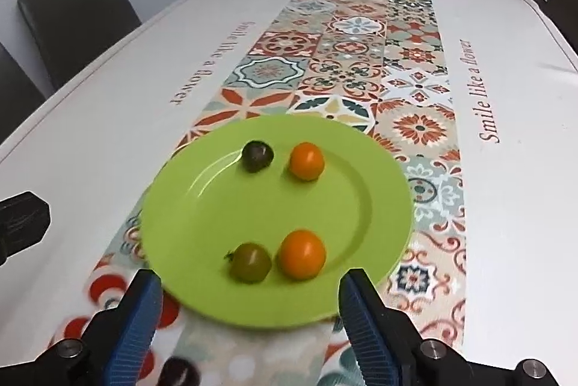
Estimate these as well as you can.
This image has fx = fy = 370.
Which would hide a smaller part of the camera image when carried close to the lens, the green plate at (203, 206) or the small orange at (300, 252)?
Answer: the small orange
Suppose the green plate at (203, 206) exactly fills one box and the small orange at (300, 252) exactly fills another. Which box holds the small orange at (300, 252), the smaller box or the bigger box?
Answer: the smaller box
